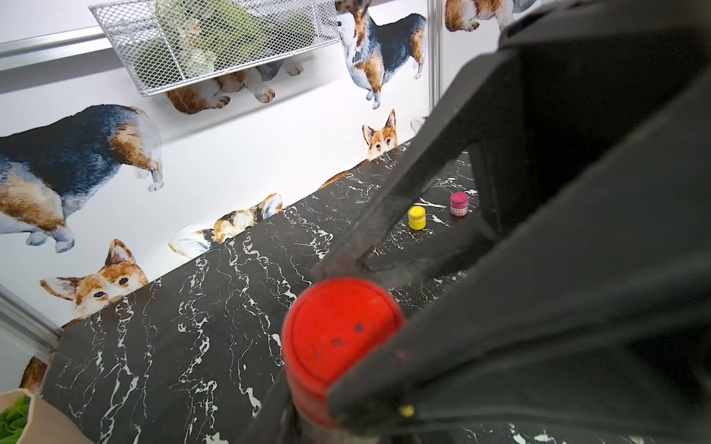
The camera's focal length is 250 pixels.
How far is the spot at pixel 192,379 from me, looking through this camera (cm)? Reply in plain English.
I'd say 35.7 cm.

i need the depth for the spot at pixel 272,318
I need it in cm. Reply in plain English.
I'd estimate 40.9 cm.

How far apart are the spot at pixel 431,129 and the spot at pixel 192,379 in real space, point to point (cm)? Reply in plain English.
Approximately 44.6 cm.

